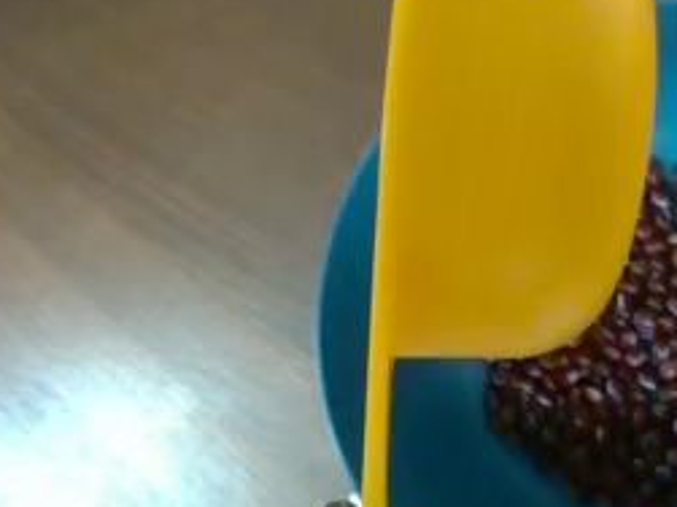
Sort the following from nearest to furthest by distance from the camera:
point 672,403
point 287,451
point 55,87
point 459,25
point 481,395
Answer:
point 459,25, point 672,403, point 481,395, point 287,451, point 55,87

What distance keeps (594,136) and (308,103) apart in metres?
0.326

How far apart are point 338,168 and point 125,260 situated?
0.142m

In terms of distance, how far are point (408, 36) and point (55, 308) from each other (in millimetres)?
443

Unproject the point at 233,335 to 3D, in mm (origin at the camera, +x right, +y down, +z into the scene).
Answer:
(-49, 39, 424)

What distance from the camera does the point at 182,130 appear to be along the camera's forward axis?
0.467m

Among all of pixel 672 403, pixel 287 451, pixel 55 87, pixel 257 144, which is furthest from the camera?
pixel 55 87

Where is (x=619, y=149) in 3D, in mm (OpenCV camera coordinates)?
(33, -12, 102)

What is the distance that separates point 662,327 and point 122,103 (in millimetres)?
338

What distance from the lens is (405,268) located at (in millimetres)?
100

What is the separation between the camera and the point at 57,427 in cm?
48.8

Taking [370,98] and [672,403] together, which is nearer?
[672,403]

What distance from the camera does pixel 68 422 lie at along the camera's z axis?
1.584 ft

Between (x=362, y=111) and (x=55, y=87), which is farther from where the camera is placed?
(x=55, y=87)

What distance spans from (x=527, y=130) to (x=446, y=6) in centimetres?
1.7

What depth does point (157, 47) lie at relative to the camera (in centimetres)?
48.8

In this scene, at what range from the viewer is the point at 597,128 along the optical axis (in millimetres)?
101

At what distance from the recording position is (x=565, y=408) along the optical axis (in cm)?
27.8

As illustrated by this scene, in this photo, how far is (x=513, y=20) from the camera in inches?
3.89

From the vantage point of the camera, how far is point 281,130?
427mm

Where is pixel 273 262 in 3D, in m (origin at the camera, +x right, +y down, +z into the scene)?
(-0.030, 0.004, 0.416)

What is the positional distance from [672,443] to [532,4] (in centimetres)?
19.9

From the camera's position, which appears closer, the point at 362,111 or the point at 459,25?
the point at 459,25
